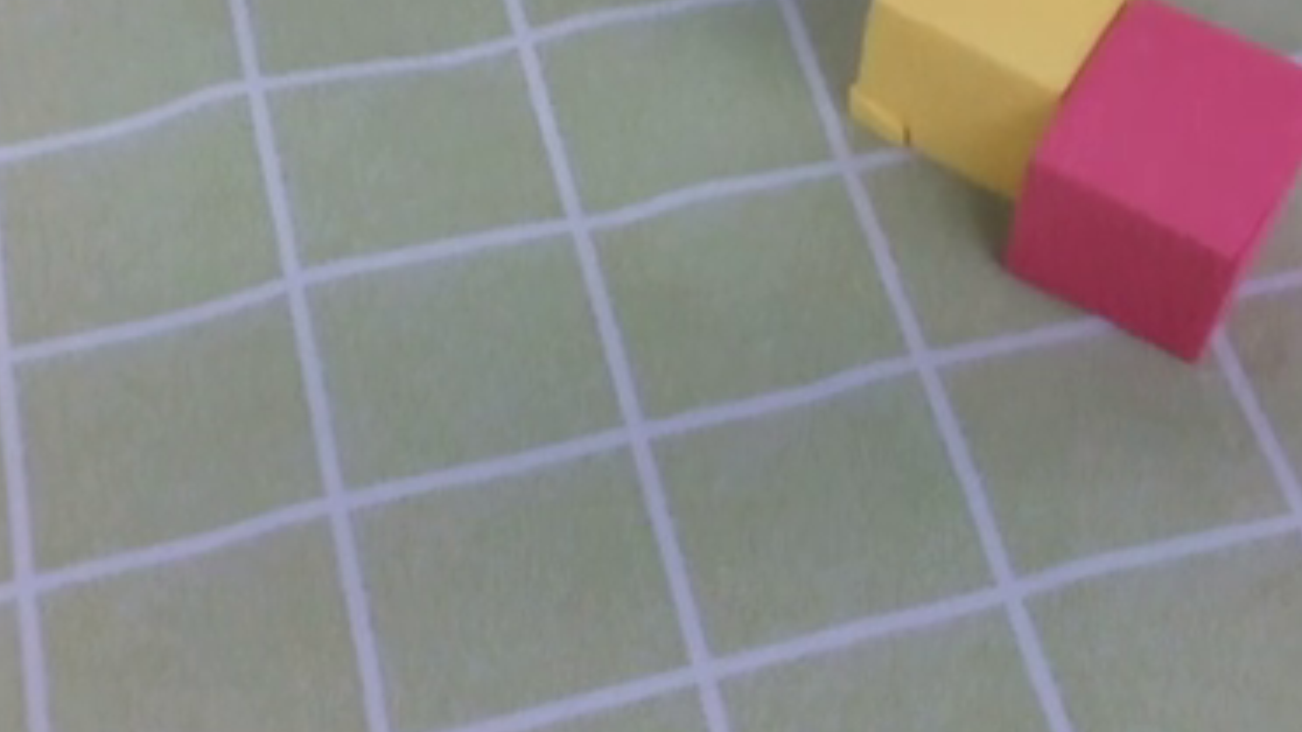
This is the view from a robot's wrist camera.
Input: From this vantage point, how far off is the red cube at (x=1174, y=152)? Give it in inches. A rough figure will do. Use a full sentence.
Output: Seen from the camera, the red cube at (x=1174, y=152) lies at a depth of 13 inches.
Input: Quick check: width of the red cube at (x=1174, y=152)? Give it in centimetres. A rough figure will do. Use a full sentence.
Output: In reality, the red cube at (x=1174, y=152) is 4 centimetres wide.
